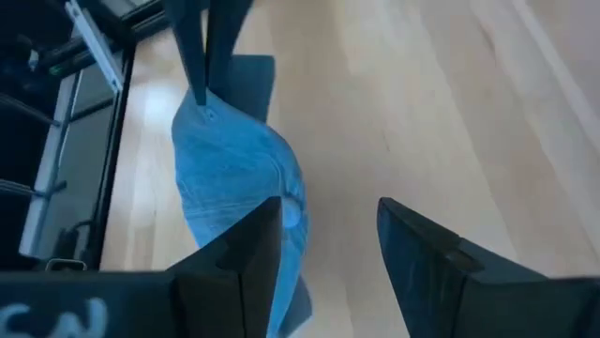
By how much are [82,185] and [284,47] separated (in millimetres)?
395

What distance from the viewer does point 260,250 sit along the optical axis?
0.239 feet

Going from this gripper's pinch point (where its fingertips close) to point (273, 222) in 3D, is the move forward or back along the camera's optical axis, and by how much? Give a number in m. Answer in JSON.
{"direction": "back", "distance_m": 0.022}

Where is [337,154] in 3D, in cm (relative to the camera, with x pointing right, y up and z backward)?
(4.1, 1.6, -33.3)

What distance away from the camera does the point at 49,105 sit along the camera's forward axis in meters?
2.357

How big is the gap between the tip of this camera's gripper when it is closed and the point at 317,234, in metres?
0.206

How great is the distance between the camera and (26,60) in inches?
25.17

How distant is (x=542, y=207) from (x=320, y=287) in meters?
0.199

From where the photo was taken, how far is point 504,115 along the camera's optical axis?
0.279m

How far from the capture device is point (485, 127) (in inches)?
11.10

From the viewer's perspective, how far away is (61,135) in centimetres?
229.9

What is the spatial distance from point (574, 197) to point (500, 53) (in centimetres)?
15.2

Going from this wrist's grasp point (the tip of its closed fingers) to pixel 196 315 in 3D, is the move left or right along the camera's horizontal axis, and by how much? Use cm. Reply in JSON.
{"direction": "left", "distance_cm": 2.4}

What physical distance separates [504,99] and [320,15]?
25.9 centimetres

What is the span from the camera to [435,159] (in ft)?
0.952

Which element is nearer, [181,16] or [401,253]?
[401,253]

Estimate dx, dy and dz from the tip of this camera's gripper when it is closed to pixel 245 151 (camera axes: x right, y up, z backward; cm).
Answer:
(-4.1, 2.8, -6.3)

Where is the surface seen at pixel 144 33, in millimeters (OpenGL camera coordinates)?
(-297, 261, -585)

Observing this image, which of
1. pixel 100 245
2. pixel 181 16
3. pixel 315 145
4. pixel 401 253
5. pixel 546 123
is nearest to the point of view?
pixel 401 253

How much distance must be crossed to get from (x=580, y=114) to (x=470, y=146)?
0.087 meters

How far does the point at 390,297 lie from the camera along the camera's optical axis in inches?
10.34

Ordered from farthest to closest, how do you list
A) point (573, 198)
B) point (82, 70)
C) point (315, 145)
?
point (82, 70) > point (315, 145) > point (573, 198)

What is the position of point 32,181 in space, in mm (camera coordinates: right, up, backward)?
(-1875, -89, -2128)

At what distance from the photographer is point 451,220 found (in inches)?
10.46

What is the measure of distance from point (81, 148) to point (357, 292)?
0.531m

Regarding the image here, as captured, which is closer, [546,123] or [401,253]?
[401,253]

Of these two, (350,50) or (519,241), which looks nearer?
(519,241)
